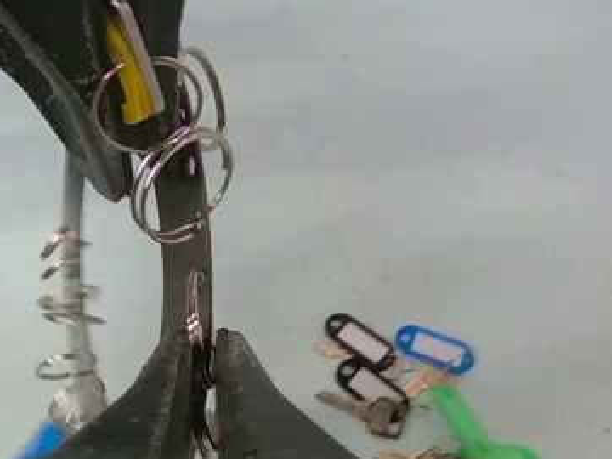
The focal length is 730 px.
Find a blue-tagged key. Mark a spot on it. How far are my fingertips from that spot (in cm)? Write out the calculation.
Where the fingertips would meet: at (205, 345), depth ≈ 14.9 cm
Blue-tagged key: at (434, 347), depth ≈ 45.3 cm
Forward = object depth - fingertip depth = 45.3 - 14.9 = 30.4 cm
Right of the fingertips ≈ 14.1 cm
Down from the fingertips ≈ 3.6 cm
Total distance = √(forward² + right² + down²) = √(30.4² + 14.1² + 3.6²) = 33.7 cm
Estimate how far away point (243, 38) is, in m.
0.622
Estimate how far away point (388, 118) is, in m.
0.571
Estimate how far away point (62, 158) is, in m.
0.540
